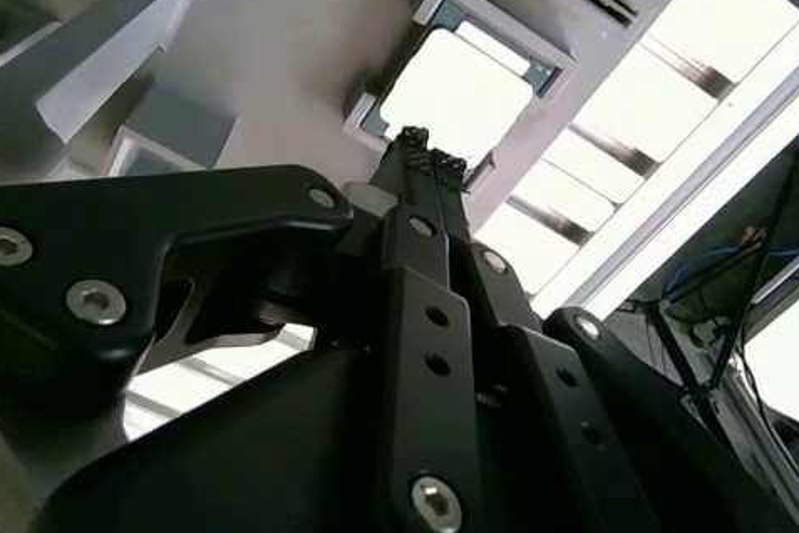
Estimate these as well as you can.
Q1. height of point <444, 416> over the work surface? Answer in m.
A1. 0.184 m

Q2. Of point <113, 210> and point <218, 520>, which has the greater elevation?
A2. point <218, 520>

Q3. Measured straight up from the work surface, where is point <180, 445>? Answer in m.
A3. 0.192 m

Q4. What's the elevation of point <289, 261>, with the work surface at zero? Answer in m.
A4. 0.148 m

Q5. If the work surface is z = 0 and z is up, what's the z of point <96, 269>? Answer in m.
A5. 0.173 m

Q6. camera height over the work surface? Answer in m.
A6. 0.234 m

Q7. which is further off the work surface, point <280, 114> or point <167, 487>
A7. point <167, 487>

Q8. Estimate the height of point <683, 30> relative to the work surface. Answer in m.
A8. 0.000 m

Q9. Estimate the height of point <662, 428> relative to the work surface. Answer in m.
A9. 0.170 m

